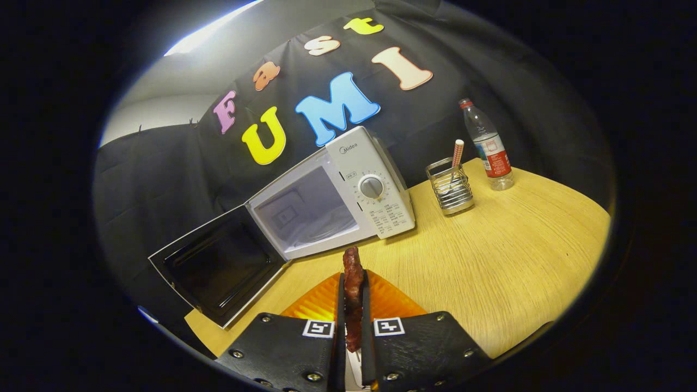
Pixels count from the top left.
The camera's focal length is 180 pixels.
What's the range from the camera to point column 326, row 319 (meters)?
0.075 meters
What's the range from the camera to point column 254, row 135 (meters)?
0.821 meters
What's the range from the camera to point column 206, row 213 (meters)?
0.856 meters
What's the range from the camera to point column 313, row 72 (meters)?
0.630 meters
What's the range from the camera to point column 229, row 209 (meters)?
0.970 meters
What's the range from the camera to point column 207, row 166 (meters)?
0.914 meters
